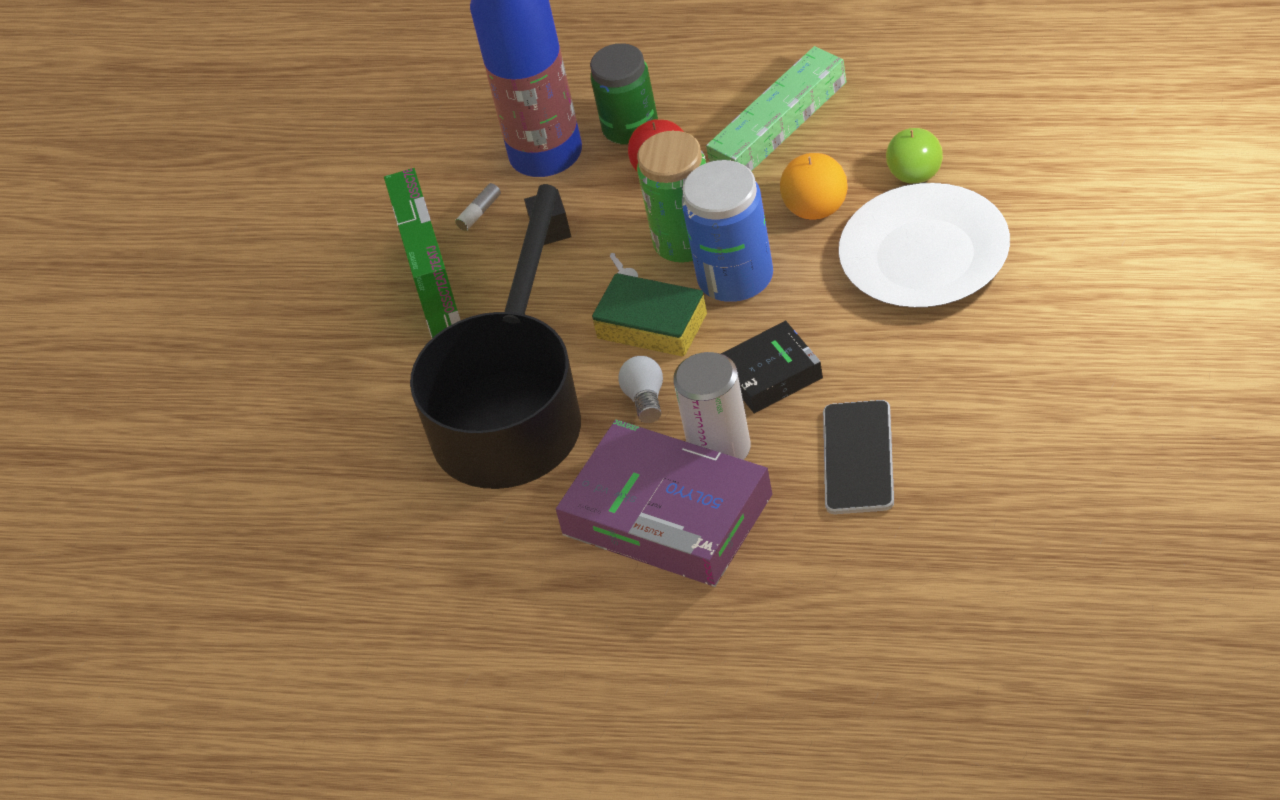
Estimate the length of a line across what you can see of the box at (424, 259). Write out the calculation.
Actual span: about 18.9 cm
Edges: (399, 172), (445, 327)
Span in pixels = sqrt((445 - 399)^2 + (327 - 172)^2) = 162 px
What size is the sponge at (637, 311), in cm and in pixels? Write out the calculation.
Actual span: about 11.4 cm
Edges: (599, 303), (700, 325)
Span in pixels = sqrt((700 - 599)^2 + (325 - 303)^2) = 103 px
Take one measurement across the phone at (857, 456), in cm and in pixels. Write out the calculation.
Actual span: about 6.9 cm
Edges: (824, 458), (891, 455)
Span in pixels = sqrt((891 - 824)^2 + (458 - 455)^2) = 67 px
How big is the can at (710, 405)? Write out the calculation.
Actual span: about 10.4 cm
Edges: (701, 353), (719, 451)
Span in pixels = sqrt((719 - 701)^2 + (451 - 353)^2) = 100 px
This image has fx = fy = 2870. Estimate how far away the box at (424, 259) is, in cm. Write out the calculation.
Depth = focal length * actual span / span in pixels = 2870 * 18.9 / 162 = 334.8 cm
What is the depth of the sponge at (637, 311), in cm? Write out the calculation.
Depth = focal length * actual span / span in pixels = 2870 * 11.4 / 103 = 317.7 cm
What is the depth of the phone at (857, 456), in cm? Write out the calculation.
Depth = focal length * actual span / span in pixels = 2870 * 6.9 / 67 = 295.6 cm
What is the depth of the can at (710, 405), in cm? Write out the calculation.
Depth = focal length * actual span / span in pixels = 2870 * 10.4 / 100 = 298.5 cm
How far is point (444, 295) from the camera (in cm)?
315.4
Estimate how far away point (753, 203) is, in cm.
308.1
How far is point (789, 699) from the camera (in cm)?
280.8
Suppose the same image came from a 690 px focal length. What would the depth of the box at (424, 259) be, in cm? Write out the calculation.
Depth = focal length * actual span / span in pixels = 690 * 18.9 / 162 = 80.5 cm
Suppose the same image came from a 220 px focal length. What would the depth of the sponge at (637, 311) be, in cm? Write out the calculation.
Depth = focal length * actual span / span in pixels = 220 * 11.4 / 103 = 24.3 cm
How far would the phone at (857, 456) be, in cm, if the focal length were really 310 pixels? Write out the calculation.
Depth = focal length * actual span / span in pixels = 310 * 6.9 / 67 = 31.9 cm
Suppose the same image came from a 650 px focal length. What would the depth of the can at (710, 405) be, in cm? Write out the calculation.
Depth = focal length * actual span / span in pixels = 650 * 10.4 / 100 = 67.6 cm
